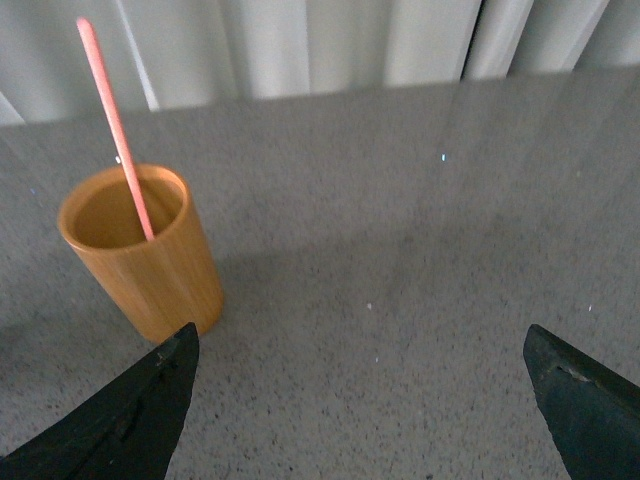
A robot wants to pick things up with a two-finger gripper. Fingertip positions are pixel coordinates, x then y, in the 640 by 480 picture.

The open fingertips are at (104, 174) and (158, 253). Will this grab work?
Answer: No

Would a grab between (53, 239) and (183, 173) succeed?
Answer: Yes

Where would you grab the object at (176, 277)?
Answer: [[53, 239], [182, 173]]

